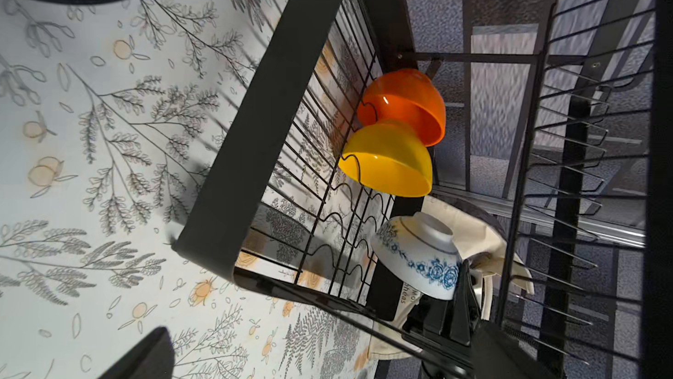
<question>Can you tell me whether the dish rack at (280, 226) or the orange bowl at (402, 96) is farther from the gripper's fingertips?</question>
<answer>the orange bowl</answer>
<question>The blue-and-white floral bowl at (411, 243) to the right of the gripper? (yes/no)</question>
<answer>yes</answer>
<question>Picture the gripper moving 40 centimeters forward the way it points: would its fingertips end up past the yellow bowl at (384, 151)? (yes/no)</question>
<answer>yes</answer>
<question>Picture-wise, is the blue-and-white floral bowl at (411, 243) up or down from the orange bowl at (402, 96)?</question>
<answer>down</answer>
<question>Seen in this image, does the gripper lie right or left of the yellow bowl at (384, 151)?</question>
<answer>left</answer>
